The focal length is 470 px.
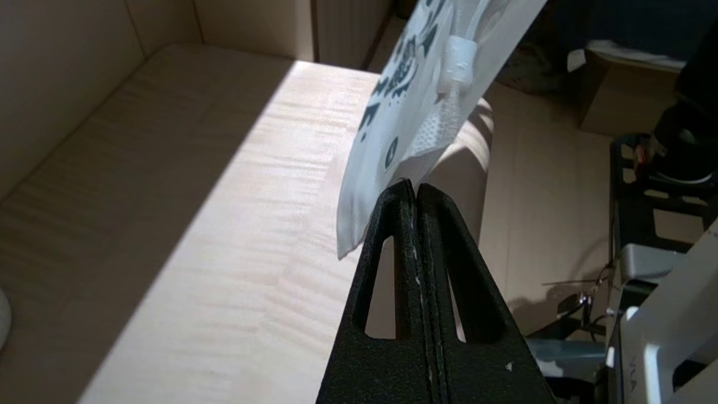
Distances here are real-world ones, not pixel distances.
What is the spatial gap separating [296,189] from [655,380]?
1.194 ft

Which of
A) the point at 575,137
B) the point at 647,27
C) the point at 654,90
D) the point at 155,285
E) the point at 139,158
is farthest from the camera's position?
the point at 575,137

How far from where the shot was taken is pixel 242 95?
1.494 feet

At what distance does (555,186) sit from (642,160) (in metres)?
0.780

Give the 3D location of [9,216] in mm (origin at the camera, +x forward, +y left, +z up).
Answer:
(352, 260, -11)

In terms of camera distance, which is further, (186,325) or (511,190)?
(511,190)

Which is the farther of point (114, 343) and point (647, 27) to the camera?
point (647, 27)

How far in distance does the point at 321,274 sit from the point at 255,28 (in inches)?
11.46

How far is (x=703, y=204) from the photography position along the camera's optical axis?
58.0 centimetres

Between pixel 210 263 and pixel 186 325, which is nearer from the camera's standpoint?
pixel 186 325

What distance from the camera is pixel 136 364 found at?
0.278m

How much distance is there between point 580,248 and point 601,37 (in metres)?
0.566

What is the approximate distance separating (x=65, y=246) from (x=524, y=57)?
1605 millimetres

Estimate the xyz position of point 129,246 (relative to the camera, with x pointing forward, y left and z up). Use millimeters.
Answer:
(336, 163, -32)

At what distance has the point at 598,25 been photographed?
1.213 meters

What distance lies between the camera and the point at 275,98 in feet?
1.490

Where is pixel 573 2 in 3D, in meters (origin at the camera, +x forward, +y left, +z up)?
(1.238, -0.572, 0.533)

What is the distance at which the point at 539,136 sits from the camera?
1.503m

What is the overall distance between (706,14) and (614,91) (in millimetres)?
297

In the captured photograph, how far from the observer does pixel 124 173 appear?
15.17 inches

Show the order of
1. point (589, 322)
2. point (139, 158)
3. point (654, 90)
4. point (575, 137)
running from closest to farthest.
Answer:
point (139, 158) < point (589, 322) < point (654, 90) < point (575, 137)

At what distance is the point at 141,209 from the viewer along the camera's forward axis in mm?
360

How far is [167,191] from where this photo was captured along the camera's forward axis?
0.371m
